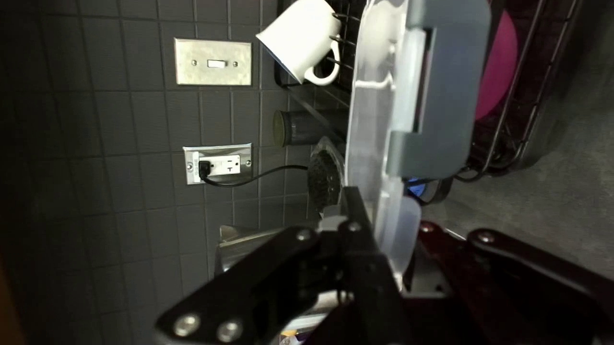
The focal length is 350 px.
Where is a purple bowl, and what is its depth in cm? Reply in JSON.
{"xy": [498, 66], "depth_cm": 23.2}
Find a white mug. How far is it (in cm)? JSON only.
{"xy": [301, 38], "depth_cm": 46.9}
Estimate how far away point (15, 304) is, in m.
0.576
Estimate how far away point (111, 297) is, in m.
0.628
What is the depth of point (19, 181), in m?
0.513
